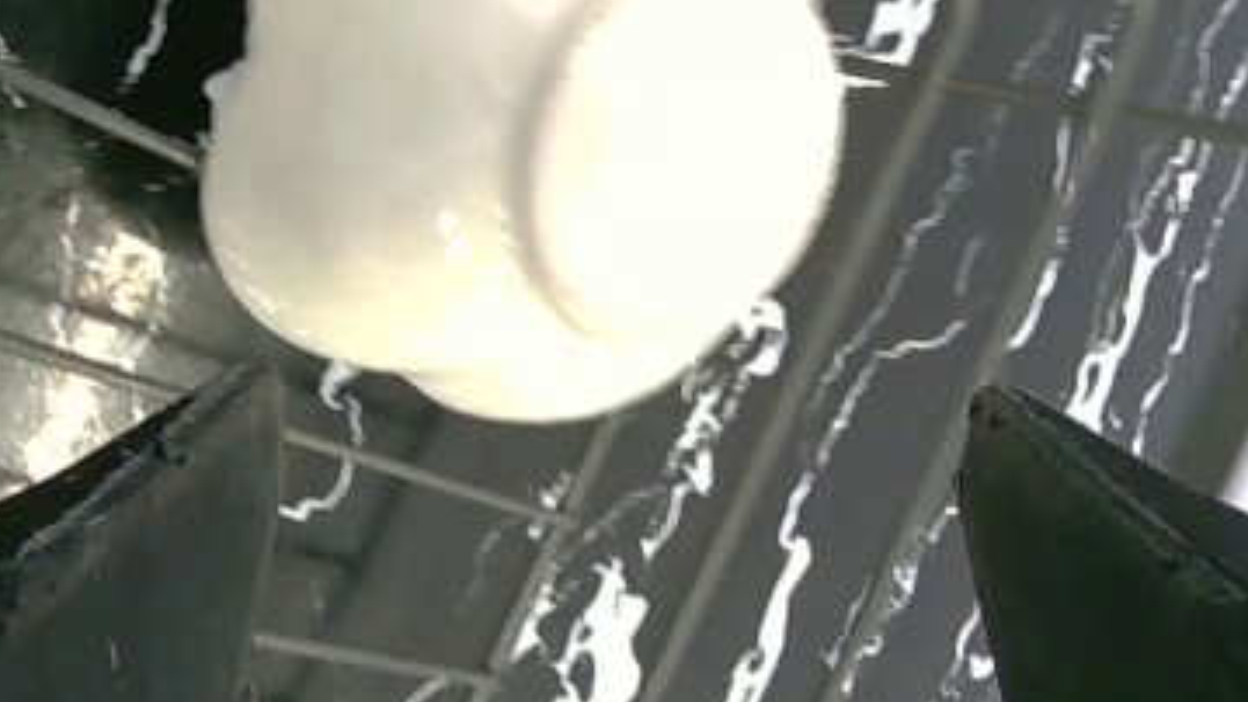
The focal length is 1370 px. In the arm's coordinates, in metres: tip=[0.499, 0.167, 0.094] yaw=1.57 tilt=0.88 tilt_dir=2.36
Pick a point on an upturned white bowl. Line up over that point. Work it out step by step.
Upturned white bowl: pixel (526, 99)
Going straight down, the gripper lands at: (465, 342)
Offset right in the image ≈ 0.005 m
Offset up in the image ≈ 0.031 m
Image right, in the arm's axes = (cos(yaw), sin(yaw)) = (cos(1.57), sin(1.57)) = (0.001, 1.000)
Image up, in the arm's axes = (-sin(yaw), cos(yaw)) = (-1.000, 0.001)
Move = offset right · image right + offset up · image up = 0.005 · (0.001, 1.000) + 0.031 · (-1.000, 0.001) = (-0.031, 0.005) m
New position = tip + move = (0.499, 0.167) + (-0.031, 0.005) = (0.468, 0.172) m
Distance to move = √((-0.031)² + 0.005²) = 0.031 m
Lined up before the move (within 0.02 m)? 0.031 ≥ 0.02, so no
